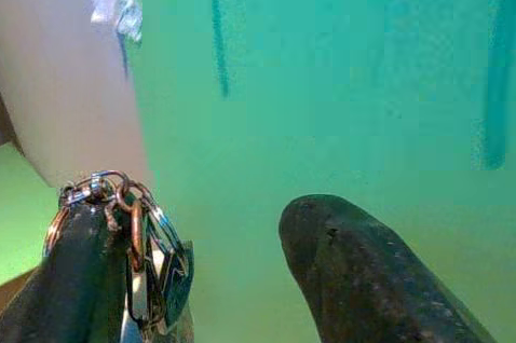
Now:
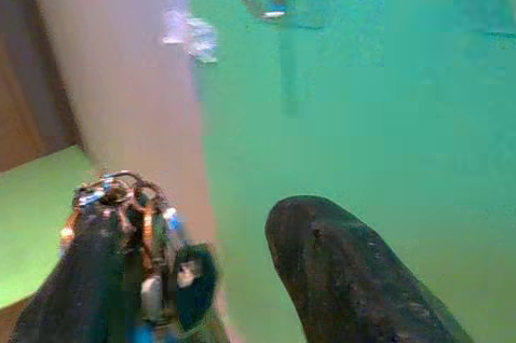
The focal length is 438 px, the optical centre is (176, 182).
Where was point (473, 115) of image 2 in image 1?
[420, 80]
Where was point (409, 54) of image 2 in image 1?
[349, 14]
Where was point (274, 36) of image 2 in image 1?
[203, 4]
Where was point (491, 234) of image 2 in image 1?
[441, 211]
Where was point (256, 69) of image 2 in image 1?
[186, 44]
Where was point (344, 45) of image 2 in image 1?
[279, 10]
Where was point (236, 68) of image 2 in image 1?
[165, 45]
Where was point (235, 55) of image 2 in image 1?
[164, 30]
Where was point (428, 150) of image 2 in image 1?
[371, 122]
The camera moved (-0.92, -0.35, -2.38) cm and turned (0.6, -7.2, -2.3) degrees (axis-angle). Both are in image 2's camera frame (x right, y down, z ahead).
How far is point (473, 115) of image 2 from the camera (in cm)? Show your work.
Same point in image 1: (420, 80)
Lens distortion: small
Without the rotation = (420, 80) rotated by (-0.6, 7.2, 2.3) degrees = (502, 88)
Shift in x = 502 - 473 = 29 px
Pixels from centre = 502 - 176 = 326 px
Depth = (focal length * move right - pixels from centre * move ahead) / shift = (438 * (-0.92) - 326 * (-2.38)) / 29 = (-402.96 - (-775.88)) / 29 = 372.92 / 29 = 12.9 cm
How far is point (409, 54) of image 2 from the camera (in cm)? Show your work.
Same point in image 1: (349, 14)
Lens distortion: small
Without the rotation = (349, 14) rotated by (-0.6, 7.2, 2.3) degrees = (423, 18)
Shift in y = 18 - 54 = -36 px
Pixels from centre = 18 - 182 = -164 px
Depth = (focal length * move down - pixels from centre * move ahead) / shift = (438 * (-0.35) - (-164) * (-2.38)) / (-36) = (-153.3 - 390.32) / (-36) = -543.62 / (-36) = 15.1 cm
